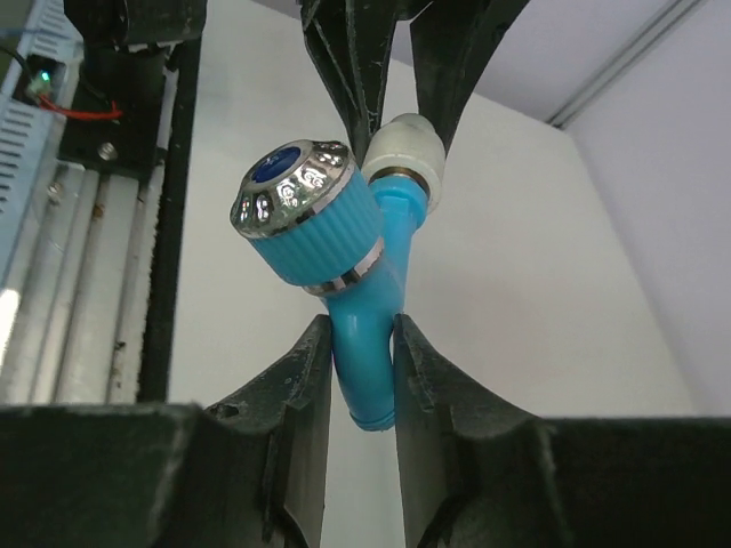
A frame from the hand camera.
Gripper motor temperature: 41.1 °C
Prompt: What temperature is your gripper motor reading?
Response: My gripper motor is reading 41.1 °C.

Prompt: Identify the one closer to the camera: point (585, 258) or the green light at (43, 77).
Response: The green light at (43, 77)

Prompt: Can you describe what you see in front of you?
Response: A bright blue, tube-like object with a shiny silver knob and a white end piece is held between black gripper fingers, with more black fingers reaching in from the top. On the left there are metal rails with some wiring and a small green light. The background is a plain, pale surface.

Prompt: I want to know how far point (256, 39) is from the green light at (43, 77).
Response: Around 25.4 centimetres

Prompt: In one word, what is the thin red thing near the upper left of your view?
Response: Wire

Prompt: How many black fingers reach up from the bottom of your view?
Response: Two black fingers reach up from the bottom.

